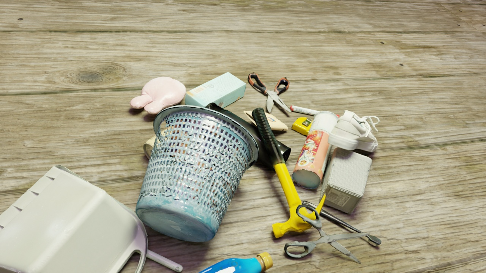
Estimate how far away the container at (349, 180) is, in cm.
79.6
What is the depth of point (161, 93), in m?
0.918
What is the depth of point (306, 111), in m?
1.014
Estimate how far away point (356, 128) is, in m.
0.815
